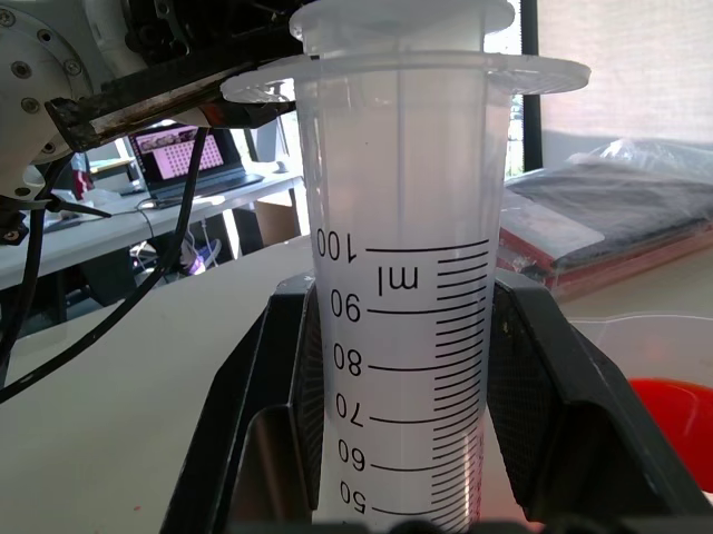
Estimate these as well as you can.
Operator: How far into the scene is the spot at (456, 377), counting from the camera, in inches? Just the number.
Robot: 3.1
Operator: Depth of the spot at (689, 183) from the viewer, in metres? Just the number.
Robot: 0.440
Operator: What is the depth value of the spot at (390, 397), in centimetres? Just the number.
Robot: 7.8
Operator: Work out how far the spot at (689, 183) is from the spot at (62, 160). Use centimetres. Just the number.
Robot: 53.1
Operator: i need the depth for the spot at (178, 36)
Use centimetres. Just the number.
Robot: 10.7
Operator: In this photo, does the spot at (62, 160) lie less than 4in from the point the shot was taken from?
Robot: No.
